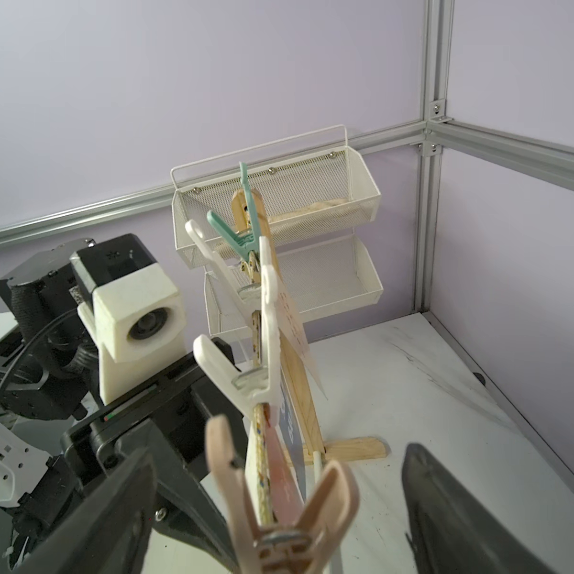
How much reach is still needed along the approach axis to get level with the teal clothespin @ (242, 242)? About 155 mm
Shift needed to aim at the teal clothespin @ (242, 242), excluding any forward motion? 24 mm left, 7 mm up
